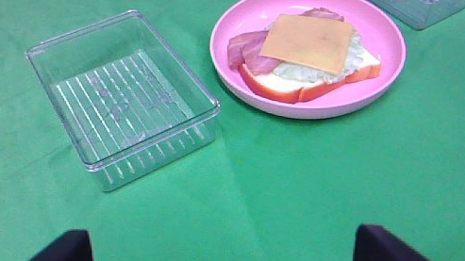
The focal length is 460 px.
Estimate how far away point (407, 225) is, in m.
0.396
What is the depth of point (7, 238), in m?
0.405
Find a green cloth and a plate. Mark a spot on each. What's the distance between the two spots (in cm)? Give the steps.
Green cloth: pixel (224, 250), depth: about 38.8 cm
Plate: pixel (257, 11), depth: about 57.3 cm
Difference in the image plane: about 25.2 cm
Depth difference = 57.3 - 38.8 = 18.5 cm
Distance = sqrt(difference in the image plane^2 + depth difference^2) = sqrt(25.2^2 + 18.5^2) = 31.3 cm
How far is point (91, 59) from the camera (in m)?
0.539
